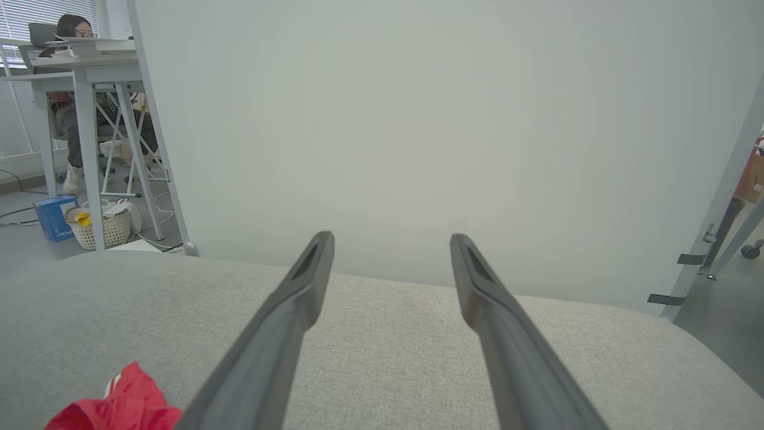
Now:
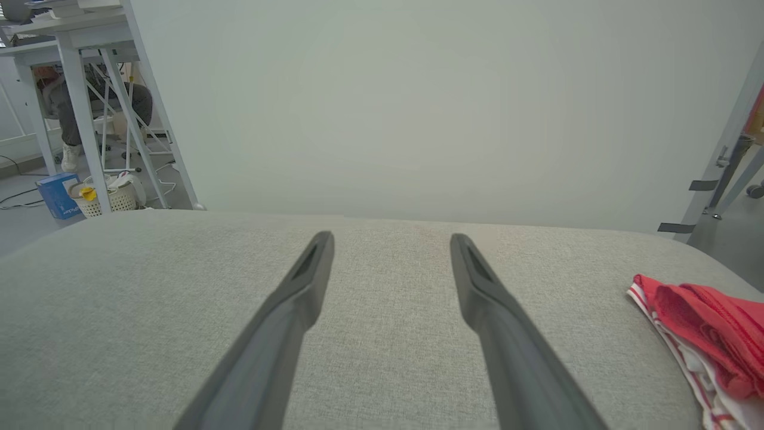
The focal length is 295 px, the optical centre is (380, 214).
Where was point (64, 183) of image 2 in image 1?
[62, 205]
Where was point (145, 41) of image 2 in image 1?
[152, 89]
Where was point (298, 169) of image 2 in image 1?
[288, 219]
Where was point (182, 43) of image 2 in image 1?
[188, 94]
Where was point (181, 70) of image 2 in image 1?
[183, 118]
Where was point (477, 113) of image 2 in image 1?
[466, 178]
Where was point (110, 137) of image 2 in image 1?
[116, 161]
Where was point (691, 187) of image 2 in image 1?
[679, 260]
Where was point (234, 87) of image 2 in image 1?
[233, 138]
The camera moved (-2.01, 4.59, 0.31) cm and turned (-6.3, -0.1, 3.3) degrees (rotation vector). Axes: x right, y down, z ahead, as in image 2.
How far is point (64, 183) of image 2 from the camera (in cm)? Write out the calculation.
In image 1: (62, 205)
Lens distortion: too large to triangulate
Depth by eye ≈ 122.0 cm
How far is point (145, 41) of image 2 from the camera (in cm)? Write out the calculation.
In image 1: (152, 89)
Lens distortion: too large to triangulate
Depth by eye ≈ 54.2 cm
